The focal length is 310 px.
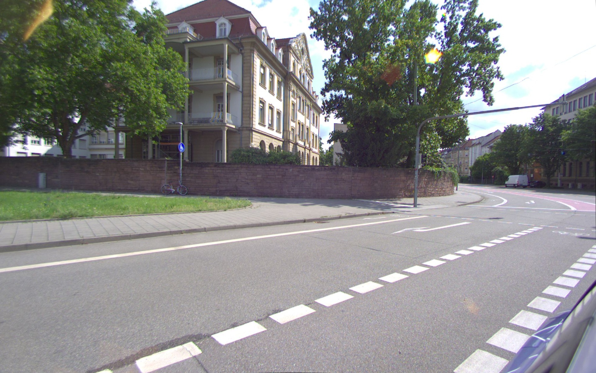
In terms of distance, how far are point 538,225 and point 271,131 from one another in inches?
1232

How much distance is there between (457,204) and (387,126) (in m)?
7.06

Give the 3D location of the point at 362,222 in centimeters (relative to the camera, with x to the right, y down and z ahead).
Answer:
(258, 142, 1164)

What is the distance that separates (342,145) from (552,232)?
606 inches

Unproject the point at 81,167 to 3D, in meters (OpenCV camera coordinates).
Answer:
(-15.62, -1.08, 22.61)

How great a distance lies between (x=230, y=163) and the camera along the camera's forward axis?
68.2ft

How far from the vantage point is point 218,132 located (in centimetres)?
3386

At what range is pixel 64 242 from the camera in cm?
701

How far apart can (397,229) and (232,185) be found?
13.4 metres

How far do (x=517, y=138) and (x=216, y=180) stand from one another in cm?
8367

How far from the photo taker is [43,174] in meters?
23.6

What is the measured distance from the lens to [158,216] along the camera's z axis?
1064cm

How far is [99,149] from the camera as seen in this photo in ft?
219

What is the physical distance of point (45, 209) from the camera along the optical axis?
9500 mm

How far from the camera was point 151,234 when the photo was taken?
8.19 m

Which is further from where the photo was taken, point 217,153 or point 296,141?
point 296,141

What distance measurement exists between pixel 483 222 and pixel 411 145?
1256cm

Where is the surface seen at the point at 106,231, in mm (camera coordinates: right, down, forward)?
(-4858, 1210, 7984)

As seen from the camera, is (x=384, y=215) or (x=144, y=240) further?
(x=384, y=215)

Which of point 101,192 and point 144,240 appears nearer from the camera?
point 144,240

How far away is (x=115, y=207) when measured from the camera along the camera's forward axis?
11.7m

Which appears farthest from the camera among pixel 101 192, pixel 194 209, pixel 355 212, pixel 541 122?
pixel 541 122

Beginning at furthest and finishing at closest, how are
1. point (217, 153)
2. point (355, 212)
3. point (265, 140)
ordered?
point (265, 140), point (217, 153), point (355, 212)
